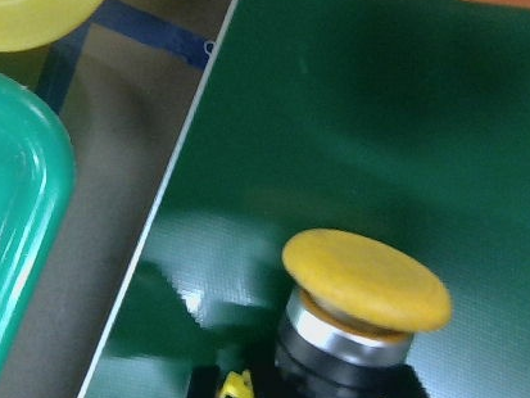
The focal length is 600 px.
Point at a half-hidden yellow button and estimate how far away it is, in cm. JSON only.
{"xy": [352, 272], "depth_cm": 13.0}
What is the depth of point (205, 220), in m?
0.144
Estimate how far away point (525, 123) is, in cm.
14.4
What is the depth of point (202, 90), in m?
0.137
